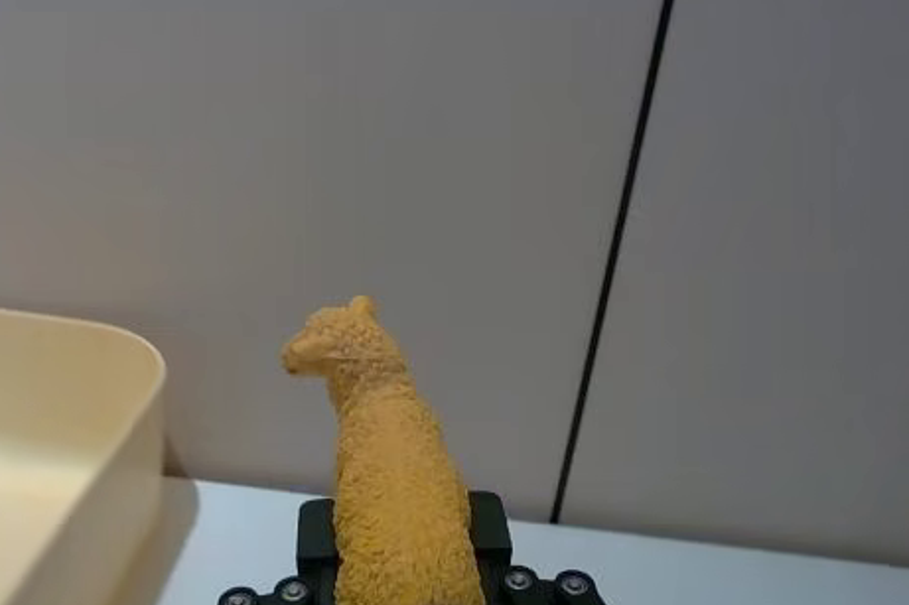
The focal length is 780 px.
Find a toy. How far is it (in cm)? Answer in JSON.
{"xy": [409, 584], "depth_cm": 14.9}
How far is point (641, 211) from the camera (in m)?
0.302
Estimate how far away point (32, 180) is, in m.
0.330
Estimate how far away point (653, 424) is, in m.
0.345
